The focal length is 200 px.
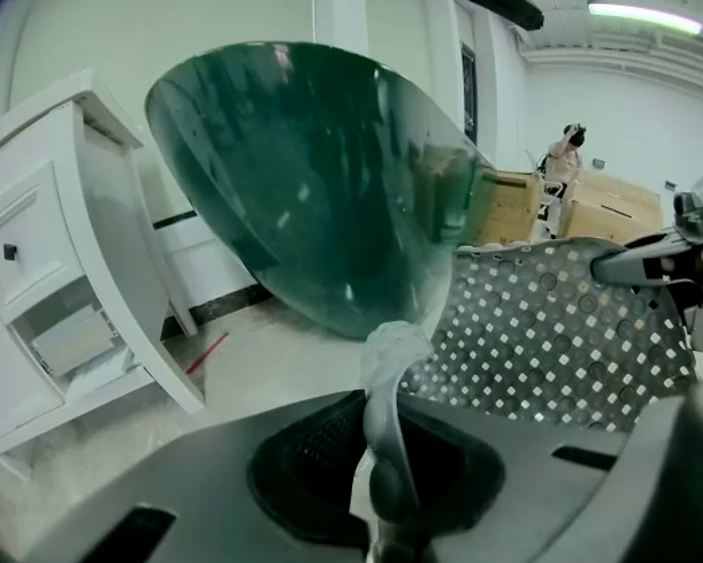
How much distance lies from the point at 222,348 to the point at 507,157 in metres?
3.16

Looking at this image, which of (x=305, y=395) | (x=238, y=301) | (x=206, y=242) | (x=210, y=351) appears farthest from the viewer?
(x=238, y=301)

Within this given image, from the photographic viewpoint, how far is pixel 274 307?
0.81 metres

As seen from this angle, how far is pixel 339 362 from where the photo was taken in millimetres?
488

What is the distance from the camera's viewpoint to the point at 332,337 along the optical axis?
57.6 centimetres

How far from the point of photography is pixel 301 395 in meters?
0.41

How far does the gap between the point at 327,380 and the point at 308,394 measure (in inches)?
2.08

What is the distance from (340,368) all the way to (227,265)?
2.114ft

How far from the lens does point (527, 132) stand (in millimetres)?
2008

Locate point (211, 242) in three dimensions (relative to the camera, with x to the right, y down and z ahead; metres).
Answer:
(-0.555, -0.159, 0.733)

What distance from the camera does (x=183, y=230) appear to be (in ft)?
2.18

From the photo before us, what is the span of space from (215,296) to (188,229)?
29.0cm

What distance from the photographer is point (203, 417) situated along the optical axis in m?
0.38

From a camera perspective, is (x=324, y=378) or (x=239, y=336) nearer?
(x=324, y=378)

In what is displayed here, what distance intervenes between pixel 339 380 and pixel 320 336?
7.24 inches

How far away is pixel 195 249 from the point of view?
705mm

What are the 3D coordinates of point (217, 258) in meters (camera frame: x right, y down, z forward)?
(-0.545, -0.097, 0.758)

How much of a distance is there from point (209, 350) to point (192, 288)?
0.911ft

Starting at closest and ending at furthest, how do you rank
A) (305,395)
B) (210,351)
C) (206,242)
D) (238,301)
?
(305,395) < (210,351) < (206,242) < (238,301)

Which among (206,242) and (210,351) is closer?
(210,351)

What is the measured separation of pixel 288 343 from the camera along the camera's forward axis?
1.938ft

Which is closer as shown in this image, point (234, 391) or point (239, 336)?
point (234, 391)

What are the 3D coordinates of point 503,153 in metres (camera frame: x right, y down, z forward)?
(1.726, -1.534, 1.806)
